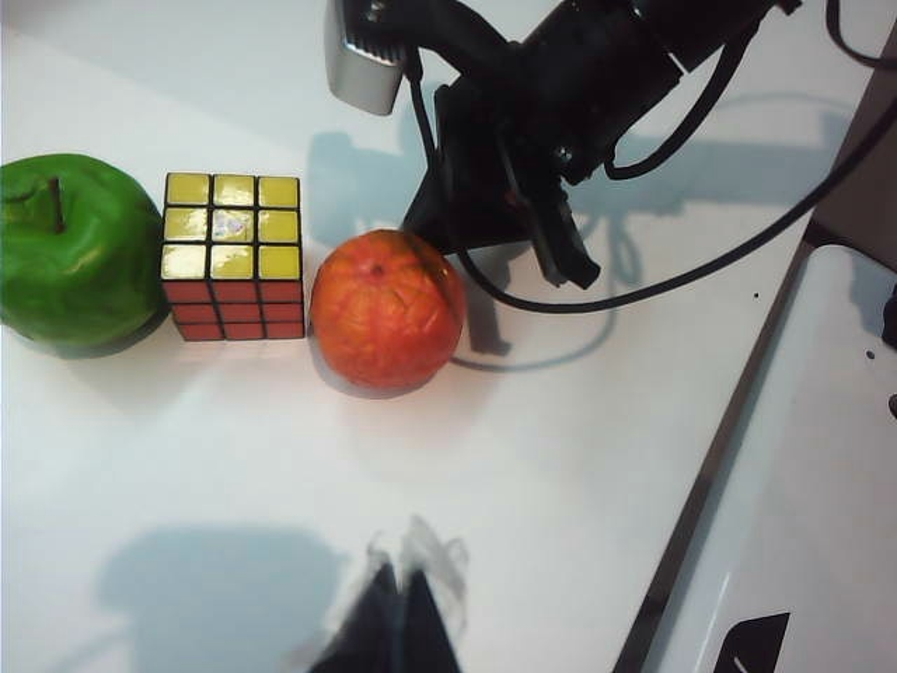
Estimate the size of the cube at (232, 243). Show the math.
Real span ≈ 7.8 cm
Edges: (232, 174), (232, 340)
Apparent span = 340 - 174 = 166 px
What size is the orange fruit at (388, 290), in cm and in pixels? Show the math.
Real span ≈ 6.9 cm
Edges: (388, 230), (388, 387)
Apparent span = 387 - 230 = 157 px
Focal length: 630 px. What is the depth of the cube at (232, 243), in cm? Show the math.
Depth = focal length × real span / apparent span = 630 × 7.8 / 166 = 29.6 cm
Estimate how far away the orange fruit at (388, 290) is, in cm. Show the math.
Depth = focal length × real span / apparent span = 630 × 6.9 / 157 = 27.7 cm
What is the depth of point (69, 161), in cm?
26.2
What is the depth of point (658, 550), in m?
0.315
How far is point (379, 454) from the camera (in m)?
0.307
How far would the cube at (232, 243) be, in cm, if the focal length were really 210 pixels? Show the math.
Depth = focal length × real span / apparent span = 210 × 7.8 / 166 = 9.9 cm
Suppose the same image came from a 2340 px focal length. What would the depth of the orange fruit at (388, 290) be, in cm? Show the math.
Depth = focal length × real span / apparent span = 2340 × 6.9 / 157 = 102.8 cm
